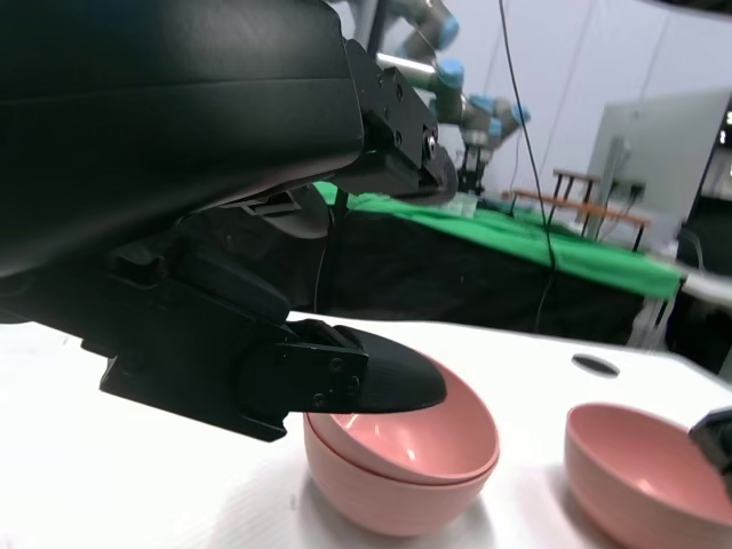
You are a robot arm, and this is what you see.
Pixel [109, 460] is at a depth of 268 mm.
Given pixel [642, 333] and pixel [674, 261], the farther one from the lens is pixel [674, 261].
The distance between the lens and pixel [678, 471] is 325 mm.
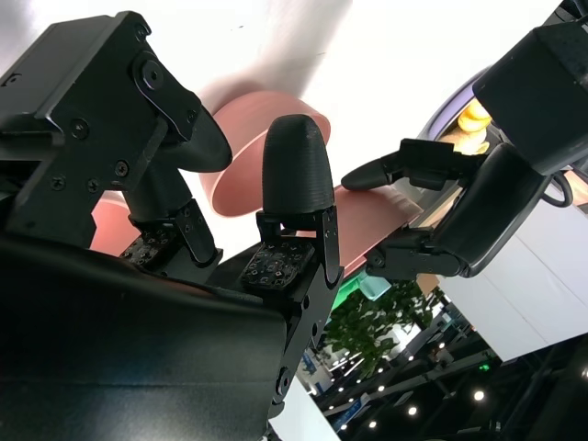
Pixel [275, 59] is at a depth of 288 mm.
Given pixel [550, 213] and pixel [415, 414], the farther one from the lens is pixel [415, 414].
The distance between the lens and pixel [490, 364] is 4429 mm.
